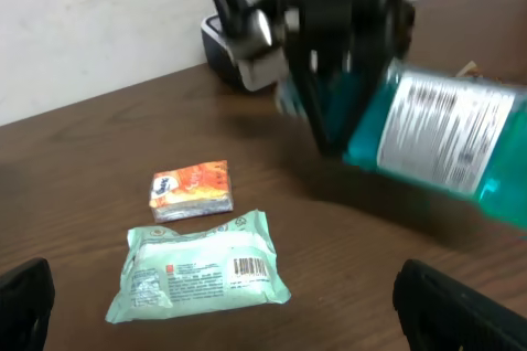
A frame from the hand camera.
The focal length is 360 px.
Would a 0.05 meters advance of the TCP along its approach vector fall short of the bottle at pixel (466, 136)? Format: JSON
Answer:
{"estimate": true}
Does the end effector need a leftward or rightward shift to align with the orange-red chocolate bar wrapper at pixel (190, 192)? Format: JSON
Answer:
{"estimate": "left"}
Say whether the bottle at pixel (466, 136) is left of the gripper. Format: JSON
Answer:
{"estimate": false}
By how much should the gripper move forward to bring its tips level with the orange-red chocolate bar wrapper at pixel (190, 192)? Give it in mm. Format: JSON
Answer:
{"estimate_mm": 203}
